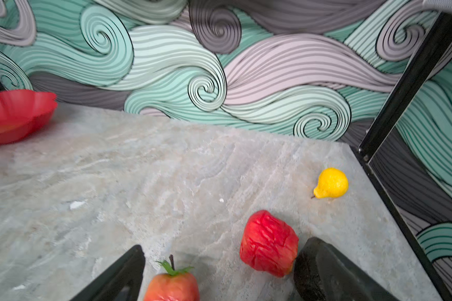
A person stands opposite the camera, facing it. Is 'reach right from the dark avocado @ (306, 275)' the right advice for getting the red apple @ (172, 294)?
yes
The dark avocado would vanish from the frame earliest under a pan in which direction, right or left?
left
